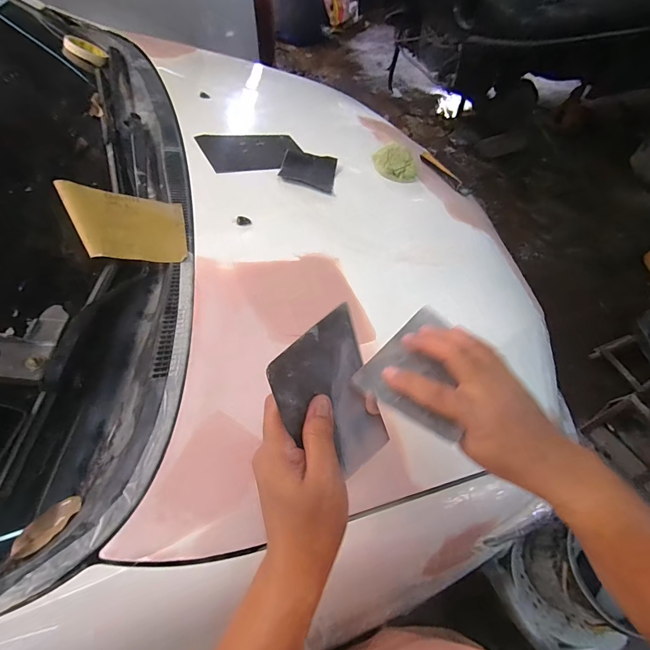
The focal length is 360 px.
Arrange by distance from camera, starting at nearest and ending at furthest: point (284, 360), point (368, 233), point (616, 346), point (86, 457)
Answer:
point (284, 360) < point (86, 457) < point (368, 233) < point (616, 346)

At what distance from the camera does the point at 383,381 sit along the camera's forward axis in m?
0.313

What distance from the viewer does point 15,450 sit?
360mm

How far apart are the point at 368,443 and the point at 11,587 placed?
1.055 feet

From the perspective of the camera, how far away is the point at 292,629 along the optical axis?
239mm

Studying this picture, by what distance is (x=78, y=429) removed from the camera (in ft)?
1.322

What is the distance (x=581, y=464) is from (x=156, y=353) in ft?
1.513

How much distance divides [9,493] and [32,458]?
34 millimetres

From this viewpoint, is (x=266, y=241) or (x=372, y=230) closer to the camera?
(x=266, y=241)

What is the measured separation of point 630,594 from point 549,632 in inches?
32.39

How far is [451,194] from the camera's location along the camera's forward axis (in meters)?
0.948

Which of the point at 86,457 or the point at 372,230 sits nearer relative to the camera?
the point at 86,457

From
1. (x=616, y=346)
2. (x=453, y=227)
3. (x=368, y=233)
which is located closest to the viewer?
(x=368, y=233)

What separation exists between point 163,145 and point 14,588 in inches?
29.94

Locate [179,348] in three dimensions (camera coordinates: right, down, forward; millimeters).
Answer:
(-190, 31, 474)

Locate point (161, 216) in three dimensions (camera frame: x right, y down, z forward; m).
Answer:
(-0.275, -0.182, 0.608)

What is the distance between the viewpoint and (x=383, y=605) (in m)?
0.577

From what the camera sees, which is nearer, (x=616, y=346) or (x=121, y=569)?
(x=121, y=569)

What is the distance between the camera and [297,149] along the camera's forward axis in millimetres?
842

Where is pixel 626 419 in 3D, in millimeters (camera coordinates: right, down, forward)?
(1417, 446, 1702)

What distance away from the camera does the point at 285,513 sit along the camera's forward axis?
0.247m

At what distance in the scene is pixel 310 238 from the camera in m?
0.655
